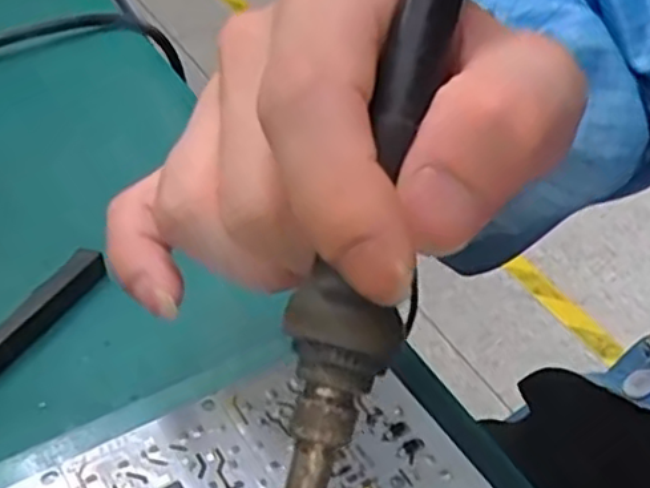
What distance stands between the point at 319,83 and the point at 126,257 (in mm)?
68

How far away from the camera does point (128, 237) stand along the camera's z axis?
19.3 cm

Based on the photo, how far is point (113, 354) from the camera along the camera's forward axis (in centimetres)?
26.2

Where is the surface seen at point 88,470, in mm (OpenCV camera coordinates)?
(-58, 56, 203)

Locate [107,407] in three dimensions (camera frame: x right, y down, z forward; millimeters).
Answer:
(-65, 49, 247)

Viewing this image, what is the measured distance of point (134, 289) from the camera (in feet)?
0.624

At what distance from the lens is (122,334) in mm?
267

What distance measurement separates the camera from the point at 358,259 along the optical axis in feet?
0.485

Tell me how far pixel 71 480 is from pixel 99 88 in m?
0.269

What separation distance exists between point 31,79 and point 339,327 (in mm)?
303

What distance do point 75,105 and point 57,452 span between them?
0.789ft

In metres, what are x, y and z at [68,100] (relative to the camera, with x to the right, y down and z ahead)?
(-0.130, -0.073, 0.421)

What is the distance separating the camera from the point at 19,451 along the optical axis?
0.230 meters

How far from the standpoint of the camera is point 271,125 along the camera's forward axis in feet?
0.502

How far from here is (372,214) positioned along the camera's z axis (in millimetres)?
145

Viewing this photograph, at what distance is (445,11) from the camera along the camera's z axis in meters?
0.169
